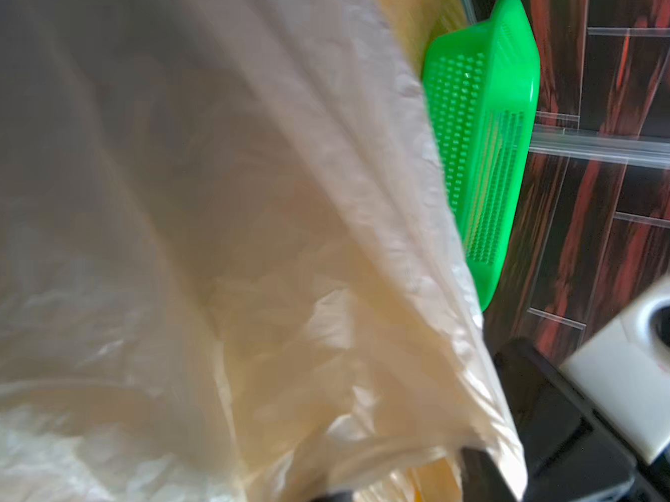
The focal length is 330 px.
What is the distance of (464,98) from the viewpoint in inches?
13.69

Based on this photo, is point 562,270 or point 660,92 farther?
point 562,270

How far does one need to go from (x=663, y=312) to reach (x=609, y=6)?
474 mm

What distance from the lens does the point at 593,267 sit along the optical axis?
591 millimetres

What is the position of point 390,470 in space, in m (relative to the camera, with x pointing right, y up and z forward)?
(0.014, -0.049, 0.078)

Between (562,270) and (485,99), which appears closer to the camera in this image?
(485,99)

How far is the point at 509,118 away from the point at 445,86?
20.9 centimetres

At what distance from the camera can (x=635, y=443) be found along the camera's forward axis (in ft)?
0.375

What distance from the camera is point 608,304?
0.565 m

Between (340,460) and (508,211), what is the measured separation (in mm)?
548

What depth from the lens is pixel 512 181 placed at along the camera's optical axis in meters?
0.520

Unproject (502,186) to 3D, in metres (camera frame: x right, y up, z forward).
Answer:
(0.285, 0.103, 0.529)

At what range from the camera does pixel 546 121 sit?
641 millimetres

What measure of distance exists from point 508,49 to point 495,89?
0.315 ft

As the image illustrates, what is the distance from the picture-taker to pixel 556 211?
65.1 cm

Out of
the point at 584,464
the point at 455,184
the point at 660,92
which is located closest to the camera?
the point at 584,464

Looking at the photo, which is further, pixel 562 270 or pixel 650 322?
pixel 562 270

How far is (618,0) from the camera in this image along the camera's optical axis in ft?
1.178

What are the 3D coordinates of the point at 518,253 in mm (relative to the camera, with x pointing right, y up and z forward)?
(406, -5, 681)

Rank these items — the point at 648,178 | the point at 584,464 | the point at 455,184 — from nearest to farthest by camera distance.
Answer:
1. the point at 584,464
2. the point at 455,184
3. the point at 648,178

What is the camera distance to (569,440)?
0.385 ft

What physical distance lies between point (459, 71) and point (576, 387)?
0.329 m

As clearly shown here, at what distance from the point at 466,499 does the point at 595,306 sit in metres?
0.704
